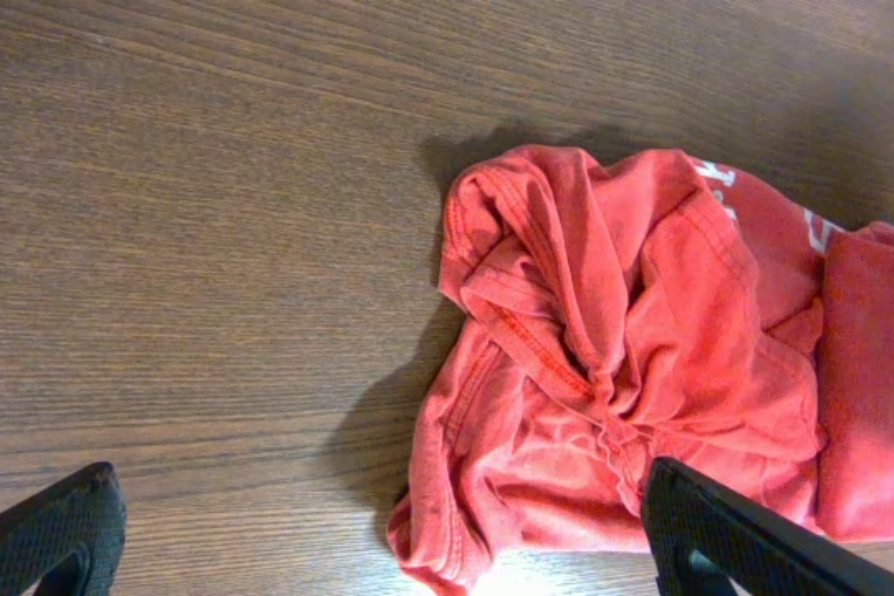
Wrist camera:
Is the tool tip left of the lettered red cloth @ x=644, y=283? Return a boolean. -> True
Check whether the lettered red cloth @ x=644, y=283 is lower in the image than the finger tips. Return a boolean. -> False
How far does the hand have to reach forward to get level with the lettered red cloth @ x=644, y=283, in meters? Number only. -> 0.164
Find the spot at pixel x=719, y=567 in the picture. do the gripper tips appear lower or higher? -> Higher
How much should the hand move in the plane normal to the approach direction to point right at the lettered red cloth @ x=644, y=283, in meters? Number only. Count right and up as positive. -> [0.125, -0.034]
